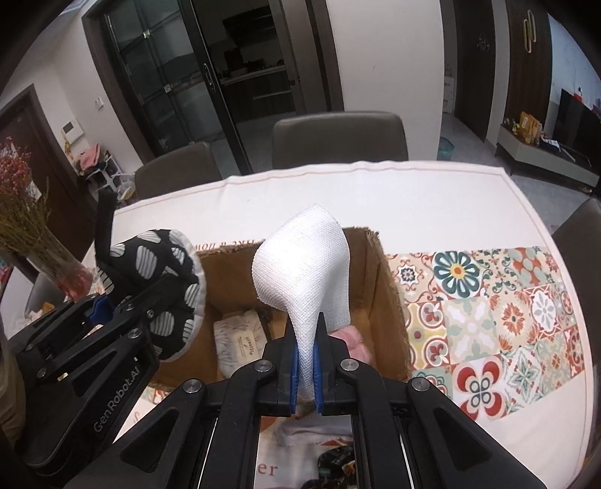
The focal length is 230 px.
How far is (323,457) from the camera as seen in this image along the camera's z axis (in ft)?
0.659

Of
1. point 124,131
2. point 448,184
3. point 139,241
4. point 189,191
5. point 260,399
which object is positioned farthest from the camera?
point 124,131

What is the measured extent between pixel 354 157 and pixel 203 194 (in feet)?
1.432

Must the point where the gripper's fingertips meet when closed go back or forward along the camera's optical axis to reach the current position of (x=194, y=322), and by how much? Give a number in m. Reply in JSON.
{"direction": "forward", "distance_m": 0.022}

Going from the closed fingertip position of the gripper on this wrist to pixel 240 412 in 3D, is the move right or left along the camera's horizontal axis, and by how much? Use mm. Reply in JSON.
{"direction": "left", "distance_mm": 19}

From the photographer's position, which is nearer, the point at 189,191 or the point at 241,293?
the point at 241,293

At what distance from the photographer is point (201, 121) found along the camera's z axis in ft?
4.852

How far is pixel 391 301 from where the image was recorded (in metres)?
0.176

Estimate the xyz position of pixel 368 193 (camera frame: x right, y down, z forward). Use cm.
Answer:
(14.0, -14.2, 47.5)

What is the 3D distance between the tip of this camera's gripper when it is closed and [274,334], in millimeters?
207

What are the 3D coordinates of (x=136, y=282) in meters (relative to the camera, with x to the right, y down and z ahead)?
(-0.097, 0.014, 0.109)

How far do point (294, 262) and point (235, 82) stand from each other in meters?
3.521

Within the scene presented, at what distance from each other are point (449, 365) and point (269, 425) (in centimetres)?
25.6

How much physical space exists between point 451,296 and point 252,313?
0.305 meters

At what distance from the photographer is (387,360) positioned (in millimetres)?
205

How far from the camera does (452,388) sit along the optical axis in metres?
0.227

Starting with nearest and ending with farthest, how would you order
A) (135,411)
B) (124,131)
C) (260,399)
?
(260,399) → (135,411) → (124,131)

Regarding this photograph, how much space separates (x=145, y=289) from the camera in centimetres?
11.5

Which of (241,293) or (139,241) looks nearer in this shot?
(139,241)

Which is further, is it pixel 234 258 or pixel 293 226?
pixel 234 258

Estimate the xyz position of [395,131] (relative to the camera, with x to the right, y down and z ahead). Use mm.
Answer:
(242, -340, 513)

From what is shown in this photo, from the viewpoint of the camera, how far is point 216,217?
1.726ft

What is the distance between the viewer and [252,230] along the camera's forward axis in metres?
0.470

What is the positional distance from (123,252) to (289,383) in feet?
0.369

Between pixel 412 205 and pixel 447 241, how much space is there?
0.109 m

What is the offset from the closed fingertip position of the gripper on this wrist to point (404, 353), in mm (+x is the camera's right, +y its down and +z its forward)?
(70, 30, 14)

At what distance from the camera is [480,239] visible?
13.85 inches
